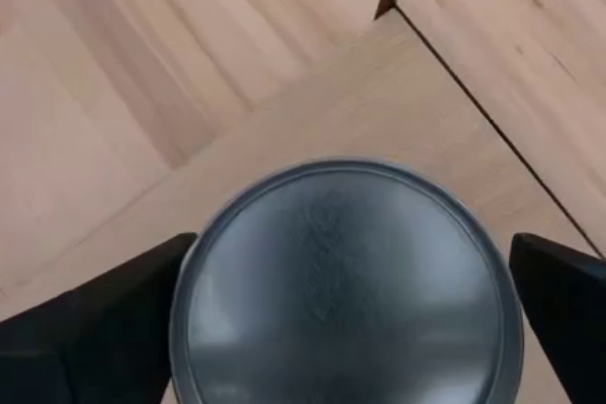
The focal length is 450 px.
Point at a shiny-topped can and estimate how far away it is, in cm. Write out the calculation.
Pixel: (345, 307)
Edges: (176, 289), (512, 289)
Size in the image = 512 - 176 = 336 px
Real size ≈ 6.6 cm
Depth = focal length · real size / size in the image = 450 · 6.6 / 336 = 8.8 cm
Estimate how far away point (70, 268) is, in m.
0.180
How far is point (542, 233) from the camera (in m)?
0.184
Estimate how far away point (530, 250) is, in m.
0.099
